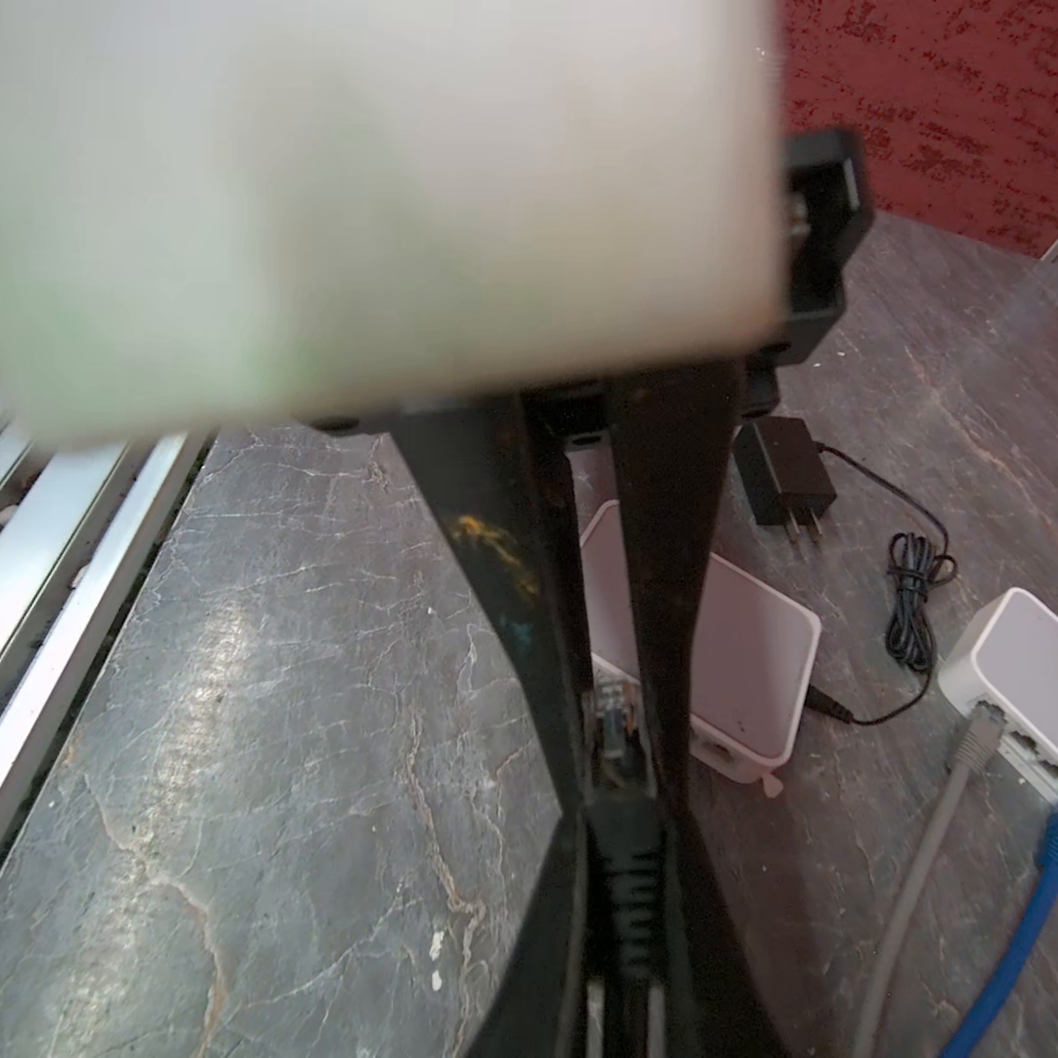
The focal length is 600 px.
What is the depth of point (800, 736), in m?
0.24
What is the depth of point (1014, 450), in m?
0.40
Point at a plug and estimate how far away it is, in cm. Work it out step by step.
Position in the image: (784, 475)
Edge pixels: (746, 492), (824, 466)
Apparent size = √((824 − 746)² + (492 − 466)²) = 82 px
True size ≈ 4.0 cm
Distance = focal length × true size ÷ apparent size = 600 × 4.0 ÷ 82 = 29.3 cm
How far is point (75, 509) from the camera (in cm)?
21.6
